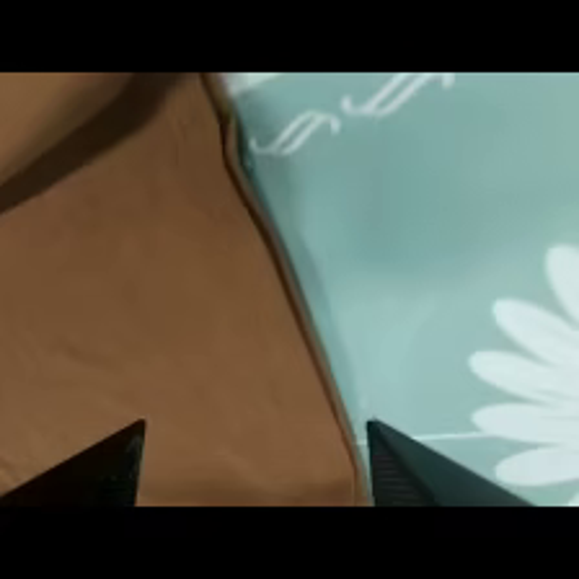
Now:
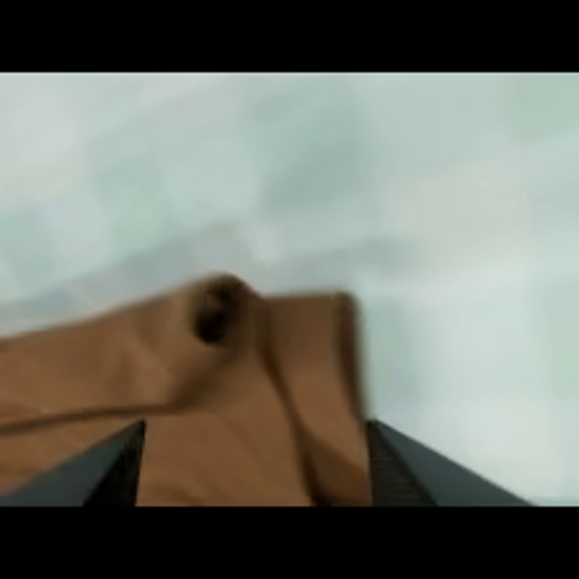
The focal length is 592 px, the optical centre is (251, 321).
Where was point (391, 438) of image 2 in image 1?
on the gripper
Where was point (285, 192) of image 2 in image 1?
out of view
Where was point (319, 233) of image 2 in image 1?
out of view
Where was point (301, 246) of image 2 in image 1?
out of view
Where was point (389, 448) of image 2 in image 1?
on the gripper
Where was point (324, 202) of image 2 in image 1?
out of view
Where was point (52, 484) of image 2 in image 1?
on the gripper
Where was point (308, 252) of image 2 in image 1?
out of view
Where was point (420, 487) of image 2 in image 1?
on the gripper
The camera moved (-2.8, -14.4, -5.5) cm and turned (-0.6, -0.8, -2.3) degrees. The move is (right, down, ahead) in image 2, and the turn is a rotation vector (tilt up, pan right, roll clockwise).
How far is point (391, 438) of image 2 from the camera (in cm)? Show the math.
Match in image 1: it moves with the camera, so can't triangulate
Depth ≈ 17.7 cm
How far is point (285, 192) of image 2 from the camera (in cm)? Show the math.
Match in image 1: out of view, so can't triangulate
Depth ≈ 21.0 cm
